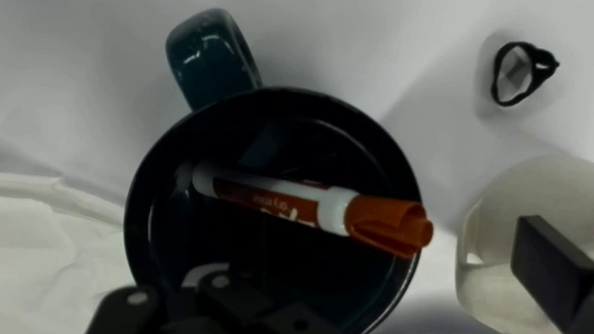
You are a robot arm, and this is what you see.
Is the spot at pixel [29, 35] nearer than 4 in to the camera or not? Nope.
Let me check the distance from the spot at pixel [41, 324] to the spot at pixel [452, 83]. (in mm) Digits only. 261
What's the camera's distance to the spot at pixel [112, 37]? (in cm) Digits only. 22.9
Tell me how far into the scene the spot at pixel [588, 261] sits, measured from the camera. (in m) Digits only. 0.125
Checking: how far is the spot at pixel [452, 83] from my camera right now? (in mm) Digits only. 243
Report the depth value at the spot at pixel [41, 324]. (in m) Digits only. 0.262
